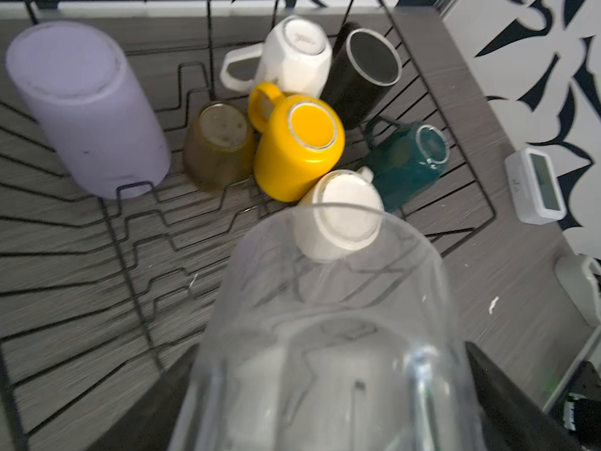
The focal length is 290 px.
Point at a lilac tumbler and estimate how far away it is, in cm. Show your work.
Location: (67, 67)
Opposite edges: (45, 134), (137, 80)
Size in the image = √((137 − 45)² + (134 − 80)²) = 107 px
Real size ≈ 7.1 cm
Distance from the camera = focal length × real size ÷ size in the image = 290 × 7.1 ÷ 107 = 19.2 cm
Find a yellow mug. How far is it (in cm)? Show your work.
Location: (300, 148)
Opposite edges: (258, 143), (344, 135)
Size in the image = √((344 − 258)² + (143 − 135)²) = 86 px
Real size ≈ 8.6 cm
Distance from the camera = focal length × real size ÷ size in the image = 290 × 8.6 ÷ 86 = 29.0 cm
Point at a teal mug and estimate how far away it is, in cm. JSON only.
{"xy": [406, 160], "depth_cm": 32.4}
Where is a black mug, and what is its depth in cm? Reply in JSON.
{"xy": [366, 67], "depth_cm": 34.8}
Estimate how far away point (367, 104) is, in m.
0.382
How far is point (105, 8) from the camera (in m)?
0.386
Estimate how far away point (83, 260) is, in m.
0.277
